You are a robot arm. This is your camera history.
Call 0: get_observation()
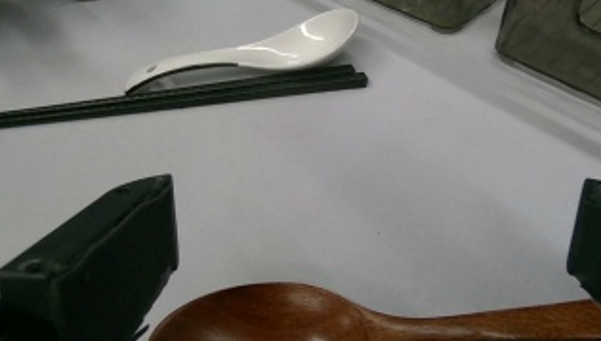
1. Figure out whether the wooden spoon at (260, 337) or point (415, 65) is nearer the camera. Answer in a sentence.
In the depth comparison of point (415, 65) and the wooden spoon at (260, 337), the closer one is the wooden spoon at (260, 337).
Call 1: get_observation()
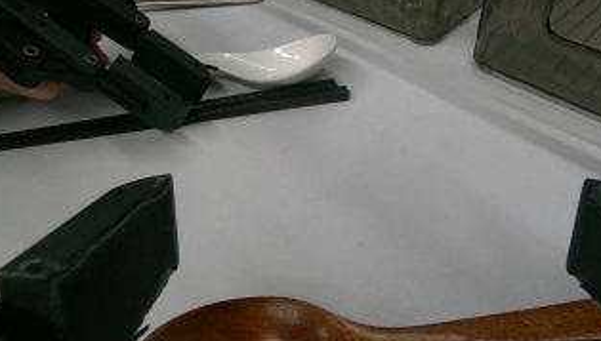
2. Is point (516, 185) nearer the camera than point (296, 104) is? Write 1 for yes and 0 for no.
1
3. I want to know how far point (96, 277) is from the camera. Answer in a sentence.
Relative to the camera, point (96, 277) sits at a depth of 6.8 cm.
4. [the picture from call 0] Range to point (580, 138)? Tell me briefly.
Point (580, 138) is at a depth of 17.1 cm.
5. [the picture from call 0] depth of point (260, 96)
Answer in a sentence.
Seen from the camera, point (260, 96) lies at a depth of 21.8 cm.
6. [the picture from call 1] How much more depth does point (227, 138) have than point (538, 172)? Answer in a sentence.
Taking point (538, 172) as the reference, point (227, 138) is farther away by 4.5 cm.
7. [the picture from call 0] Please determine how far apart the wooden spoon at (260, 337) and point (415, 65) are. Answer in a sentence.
In the real scene, the wooden spoon at (260, 337) and point (415, 65) are separated by 15.7 cm, point to point.
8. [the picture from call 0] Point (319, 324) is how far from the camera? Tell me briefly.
The scene depth at point (319, 324) is 13.0 cm.
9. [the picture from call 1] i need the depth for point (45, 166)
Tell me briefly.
Point (45, 166) sits 22.4 cm from the camera.
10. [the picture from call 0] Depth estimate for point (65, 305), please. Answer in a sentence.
Judging by eye, point (65, 305) is 5.7 cm from the camera.
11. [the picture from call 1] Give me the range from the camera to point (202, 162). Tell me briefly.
The image puts point (202, 162) at a depth of 20.4 cm.
